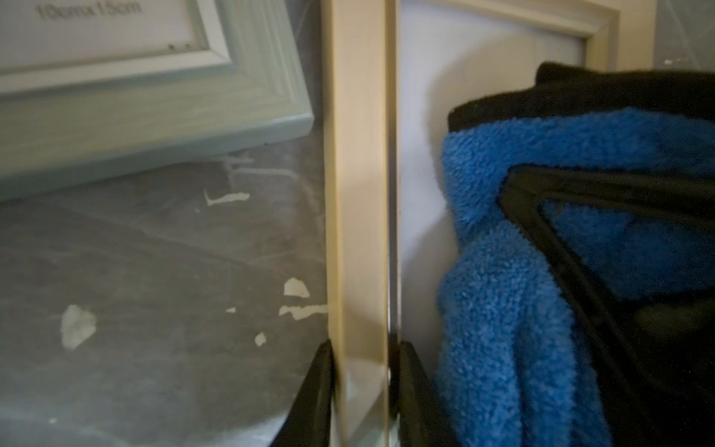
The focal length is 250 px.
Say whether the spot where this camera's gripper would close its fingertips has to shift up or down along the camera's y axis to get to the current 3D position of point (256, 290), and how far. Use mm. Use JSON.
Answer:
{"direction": "up", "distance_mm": 26}

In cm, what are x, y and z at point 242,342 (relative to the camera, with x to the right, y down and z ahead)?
(-4.1, 4.2, 8.9)

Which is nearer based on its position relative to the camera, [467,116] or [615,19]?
[467,116]

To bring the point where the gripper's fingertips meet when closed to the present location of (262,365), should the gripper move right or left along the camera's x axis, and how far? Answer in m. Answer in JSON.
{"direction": "left", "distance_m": 0.035}

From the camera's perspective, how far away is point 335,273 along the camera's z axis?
83 millimetres

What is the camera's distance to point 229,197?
85 mm

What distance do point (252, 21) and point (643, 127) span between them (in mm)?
107

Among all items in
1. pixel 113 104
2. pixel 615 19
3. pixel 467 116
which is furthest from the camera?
pixel 615 19

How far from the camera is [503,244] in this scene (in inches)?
3.42

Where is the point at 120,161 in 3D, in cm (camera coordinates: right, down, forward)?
(-6.2, -1.4, 6.5)

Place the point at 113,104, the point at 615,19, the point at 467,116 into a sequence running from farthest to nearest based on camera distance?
1. the point at 615,19
2. the point at 467,116
3. the point at 113,104

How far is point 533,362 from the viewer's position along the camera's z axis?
0.074 m

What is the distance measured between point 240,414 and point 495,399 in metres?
0.086

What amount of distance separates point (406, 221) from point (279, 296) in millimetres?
56

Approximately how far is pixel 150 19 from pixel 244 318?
87 mm

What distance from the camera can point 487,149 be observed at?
8.6 centimetres

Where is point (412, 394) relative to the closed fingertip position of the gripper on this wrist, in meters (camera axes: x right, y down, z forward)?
(0.014, -0.007, -0.030)

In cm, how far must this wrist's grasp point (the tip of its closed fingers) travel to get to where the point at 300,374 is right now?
2.3

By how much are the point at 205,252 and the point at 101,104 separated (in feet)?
0.148

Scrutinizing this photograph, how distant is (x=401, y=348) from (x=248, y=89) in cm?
9.0

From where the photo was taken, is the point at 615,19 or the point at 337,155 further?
the point at 615,19

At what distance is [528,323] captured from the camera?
0.078 metres

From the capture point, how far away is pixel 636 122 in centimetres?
6.3

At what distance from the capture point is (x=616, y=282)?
0.070 meters

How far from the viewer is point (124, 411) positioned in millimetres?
81

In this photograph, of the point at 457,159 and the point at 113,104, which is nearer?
the point at 113,104

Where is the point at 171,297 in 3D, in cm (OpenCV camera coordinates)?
(-6.2, 2.5, 8.2)
